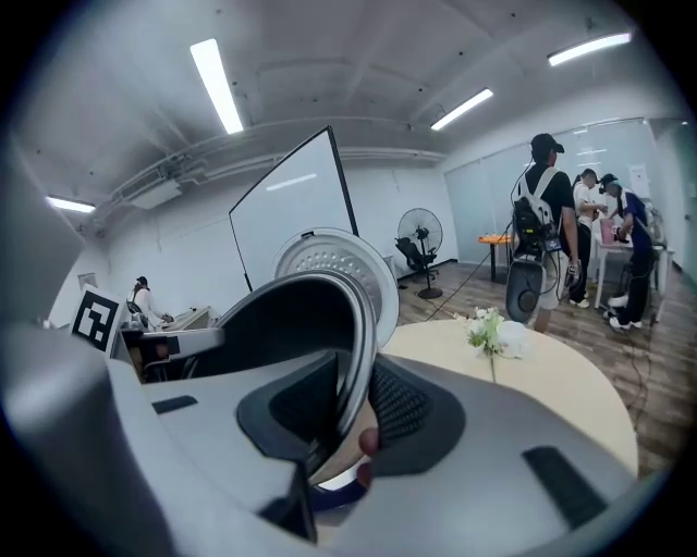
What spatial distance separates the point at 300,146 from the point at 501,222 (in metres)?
3.684

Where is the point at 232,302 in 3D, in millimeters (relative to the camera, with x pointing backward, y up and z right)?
(-2480, -499, -2177)

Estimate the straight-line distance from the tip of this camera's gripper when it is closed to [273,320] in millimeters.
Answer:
109

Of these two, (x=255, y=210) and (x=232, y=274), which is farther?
(x=232, y=274)

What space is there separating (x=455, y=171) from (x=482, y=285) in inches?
105.74

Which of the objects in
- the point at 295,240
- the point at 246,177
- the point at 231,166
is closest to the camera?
the point at 295,240

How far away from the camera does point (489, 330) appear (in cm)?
43.0

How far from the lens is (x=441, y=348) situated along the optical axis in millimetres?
538

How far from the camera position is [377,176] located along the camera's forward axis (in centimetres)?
310.6

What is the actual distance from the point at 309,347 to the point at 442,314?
218.1 cm

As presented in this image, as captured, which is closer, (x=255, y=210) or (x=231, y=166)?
(x=255, y=210)

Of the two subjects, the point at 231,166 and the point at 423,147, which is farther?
the point at 423,147

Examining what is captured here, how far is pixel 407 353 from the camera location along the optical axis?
569 mm

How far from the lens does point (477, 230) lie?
308.8cm

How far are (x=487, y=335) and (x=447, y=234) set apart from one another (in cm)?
399.3

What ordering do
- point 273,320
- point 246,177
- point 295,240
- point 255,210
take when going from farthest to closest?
point 246,177
point 255,210
point 295,240
point 273,320

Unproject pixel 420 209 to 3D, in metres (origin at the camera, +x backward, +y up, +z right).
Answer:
(-2.233, 0.966, 0.961)

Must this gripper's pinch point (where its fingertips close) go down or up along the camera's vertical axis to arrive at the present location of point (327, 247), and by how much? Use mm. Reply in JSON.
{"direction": "up", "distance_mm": 101}

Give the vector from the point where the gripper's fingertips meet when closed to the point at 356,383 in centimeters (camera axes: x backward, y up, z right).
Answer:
(1.3, -1.7, 0.8)

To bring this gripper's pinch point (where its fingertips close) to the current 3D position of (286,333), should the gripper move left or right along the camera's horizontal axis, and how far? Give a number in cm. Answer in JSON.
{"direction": "left", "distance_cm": 7.2}

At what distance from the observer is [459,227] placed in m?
3.530

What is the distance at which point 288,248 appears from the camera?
29.3cm

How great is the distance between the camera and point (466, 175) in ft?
9.411

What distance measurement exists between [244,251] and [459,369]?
1.524 m

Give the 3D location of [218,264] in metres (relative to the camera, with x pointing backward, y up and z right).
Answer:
(-2.345, 0.172, -2.371)

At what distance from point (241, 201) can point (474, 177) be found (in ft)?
13.349

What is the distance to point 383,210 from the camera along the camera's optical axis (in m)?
3.225
